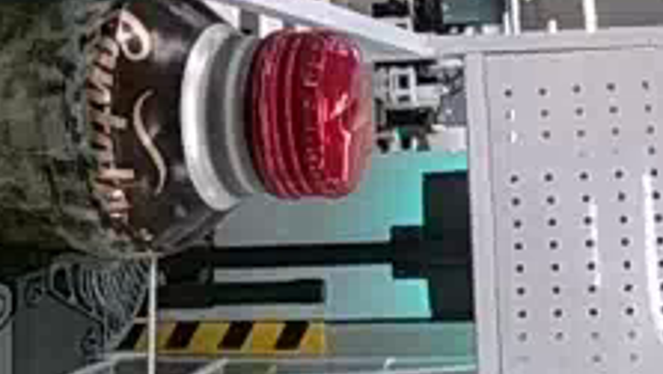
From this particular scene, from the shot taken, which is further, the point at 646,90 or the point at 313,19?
the point at 646,90

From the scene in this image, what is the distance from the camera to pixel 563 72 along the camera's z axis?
46.0 cm

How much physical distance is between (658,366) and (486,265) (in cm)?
13.6

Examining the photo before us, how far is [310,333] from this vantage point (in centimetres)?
210.9

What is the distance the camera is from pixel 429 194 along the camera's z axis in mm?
1460

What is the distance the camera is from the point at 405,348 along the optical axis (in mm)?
2117

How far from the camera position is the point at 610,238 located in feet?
1.474

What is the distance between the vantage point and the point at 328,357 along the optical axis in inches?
84.80

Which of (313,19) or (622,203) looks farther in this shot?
(622,203)

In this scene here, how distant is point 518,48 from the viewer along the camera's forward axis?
466mm

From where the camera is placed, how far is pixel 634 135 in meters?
0.449

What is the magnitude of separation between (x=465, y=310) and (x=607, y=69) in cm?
106.4

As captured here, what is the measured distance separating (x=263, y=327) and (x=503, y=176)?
1.815 meters

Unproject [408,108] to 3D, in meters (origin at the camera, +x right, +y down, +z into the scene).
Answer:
(1.002, -1.019, 8.180)

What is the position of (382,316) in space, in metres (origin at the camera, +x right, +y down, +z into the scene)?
(0.167, 0.410, 2.115)

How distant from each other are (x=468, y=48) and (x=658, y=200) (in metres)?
0.176

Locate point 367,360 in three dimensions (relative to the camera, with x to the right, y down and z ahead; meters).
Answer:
(0.117, 0.536, 2.068)

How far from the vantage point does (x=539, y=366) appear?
456 mm

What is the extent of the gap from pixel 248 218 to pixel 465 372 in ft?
2.738

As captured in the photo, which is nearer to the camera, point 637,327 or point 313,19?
point 313,19

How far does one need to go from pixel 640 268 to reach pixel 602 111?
115 millimetres
